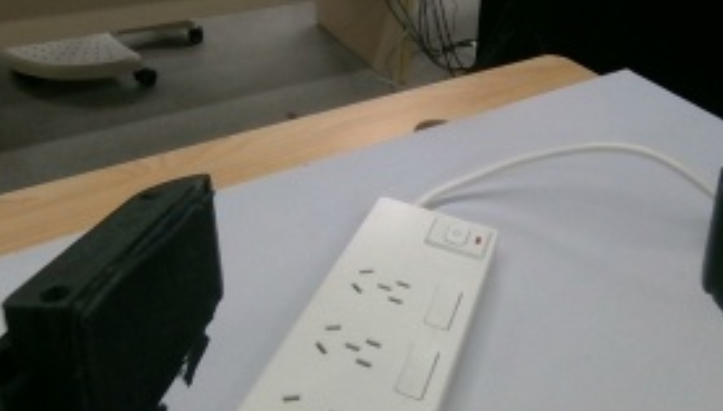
### Distance from camera: which is greater, the spot at pixel (560,323) or the spot at pixel (412,381)? Reply in plain English.
Of the spot at pixel (560,323) and the spot at pixel (412,381), the one sitting further away is the spot at pixel (560,323).

### How far away from the viewer does the spot at pixel (560,172) sit, in cm? Reply in plain English.
The z-distance from the camera to the spot at pixel (560,172) is 45.6 cm.

### At what distance from the camera does the spot at pixel (300,318) appear, in cm? Reply in plain English.
The camera sees the spot at pixel (300,318) at a depth of 30.9 cm.

### Need depth of the spot at pixel (53,373) from the camera. Report lengths in cm. Reply in plain English.
The camera sees the spot at pixel (53,373) at a depth of 6.1 cm.

### Estimate how far from the lens the spot at pixel (420,191) is. Report lengths in cm. Reply in plain English.
The spot at pixel (420,191) sits 43.3 cm from the camera.

